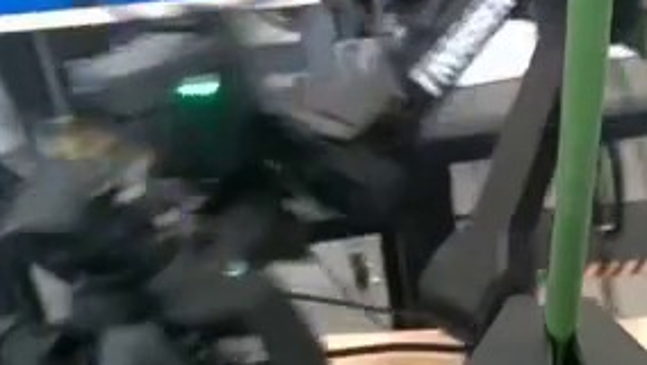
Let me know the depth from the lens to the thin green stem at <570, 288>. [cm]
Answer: 9.2 centimeters
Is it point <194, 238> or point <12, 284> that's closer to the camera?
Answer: Point <194, 238>
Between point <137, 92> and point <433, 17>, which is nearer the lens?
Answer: Point <137, 92>
